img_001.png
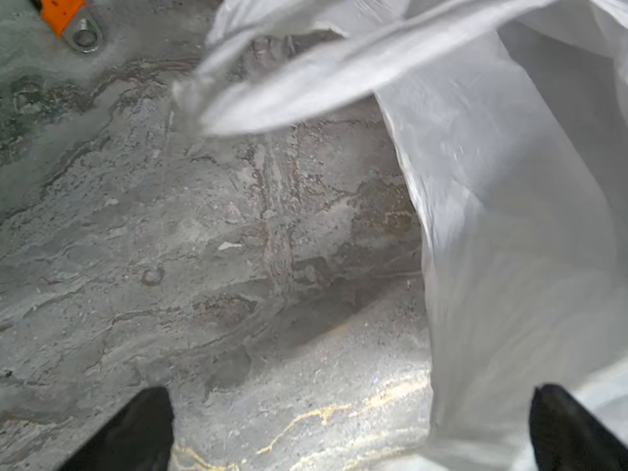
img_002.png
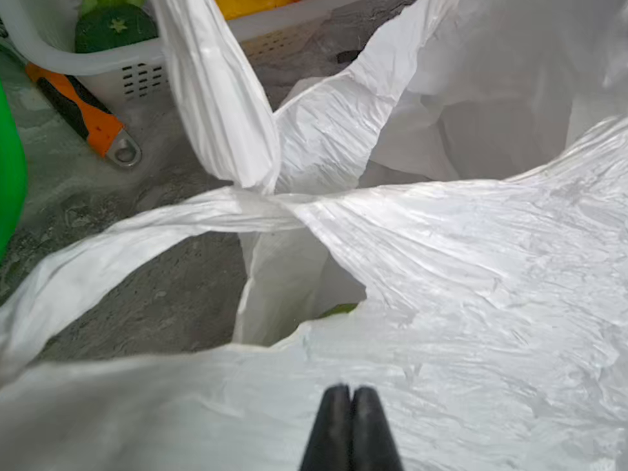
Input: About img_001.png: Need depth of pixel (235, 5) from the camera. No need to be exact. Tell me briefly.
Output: Estimated at 18 cm.
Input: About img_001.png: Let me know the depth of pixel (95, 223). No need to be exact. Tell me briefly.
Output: Depth: 30 cm.
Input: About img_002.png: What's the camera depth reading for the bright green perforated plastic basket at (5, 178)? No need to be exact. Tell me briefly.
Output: Depth: 24 cm.
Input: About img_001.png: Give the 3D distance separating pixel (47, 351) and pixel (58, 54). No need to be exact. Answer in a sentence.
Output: My estimate is 18 cm.
